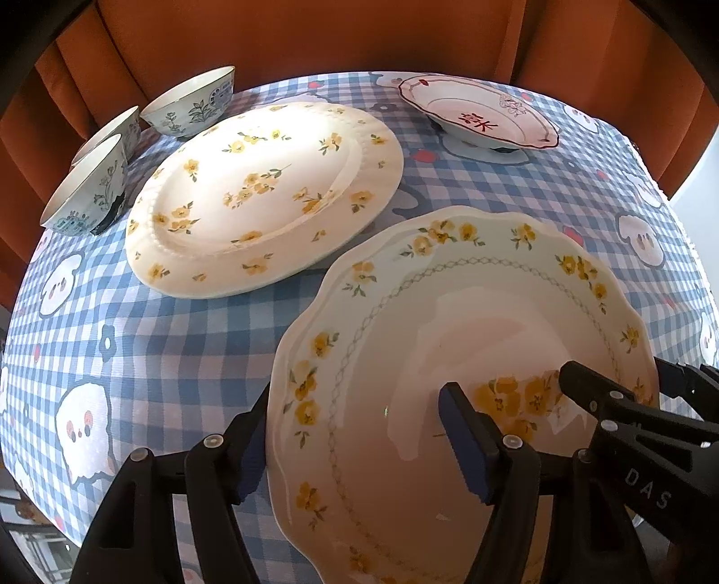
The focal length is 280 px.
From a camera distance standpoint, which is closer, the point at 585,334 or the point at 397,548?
the point at 397,548

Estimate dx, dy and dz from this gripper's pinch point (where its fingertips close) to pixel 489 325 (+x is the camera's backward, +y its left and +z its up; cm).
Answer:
(-0.6, -6.8, 2.9)

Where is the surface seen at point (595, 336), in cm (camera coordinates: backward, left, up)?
(-12.2, -14.1, -1.3)

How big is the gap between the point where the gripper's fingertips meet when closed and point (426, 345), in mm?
37

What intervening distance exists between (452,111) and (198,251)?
297 millimetres

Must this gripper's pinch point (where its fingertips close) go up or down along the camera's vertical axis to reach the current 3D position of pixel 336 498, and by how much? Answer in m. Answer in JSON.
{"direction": "down", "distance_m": 0.039}

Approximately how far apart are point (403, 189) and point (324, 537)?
0.211 meters

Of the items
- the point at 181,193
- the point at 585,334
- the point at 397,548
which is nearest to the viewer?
the point at 397,548

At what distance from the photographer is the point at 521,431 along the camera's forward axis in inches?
4.53

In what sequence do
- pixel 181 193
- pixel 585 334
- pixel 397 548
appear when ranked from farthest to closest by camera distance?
pixel 181 193, pixel 585 334, pixel 397 548

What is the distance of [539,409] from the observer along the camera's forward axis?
119 millimetres

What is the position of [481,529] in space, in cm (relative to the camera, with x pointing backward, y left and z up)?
(-9.2, -5.6, -10.2)

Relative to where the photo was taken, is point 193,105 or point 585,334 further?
point 193,105

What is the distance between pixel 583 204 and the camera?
0.639ft

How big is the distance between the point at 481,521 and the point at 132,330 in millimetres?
239

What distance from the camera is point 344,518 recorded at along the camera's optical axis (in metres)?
0.089

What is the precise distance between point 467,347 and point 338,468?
0.278 feet

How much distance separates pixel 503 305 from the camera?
13.9 centimetres

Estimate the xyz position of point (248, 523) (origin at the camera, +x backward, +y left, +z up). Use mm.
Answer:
(-104, 59, -108)

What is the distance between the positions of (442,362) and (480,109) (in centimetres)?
31.7

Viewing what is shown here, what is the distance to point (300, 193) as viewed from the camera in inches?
6.96

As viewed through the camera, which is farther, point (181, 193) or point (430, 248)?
point (181, 193)

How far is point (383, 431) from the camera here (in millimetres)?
114

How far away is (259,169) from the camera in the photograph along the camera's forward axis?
193 millimetres

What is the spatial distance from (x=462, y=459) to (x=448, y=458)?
0.120ft

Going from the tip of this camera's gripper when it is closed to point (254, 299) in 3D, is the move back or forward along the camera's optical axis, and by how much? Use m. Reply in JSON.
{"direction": "forward", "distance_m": 0.022}

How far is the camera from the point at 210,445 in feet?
0.225
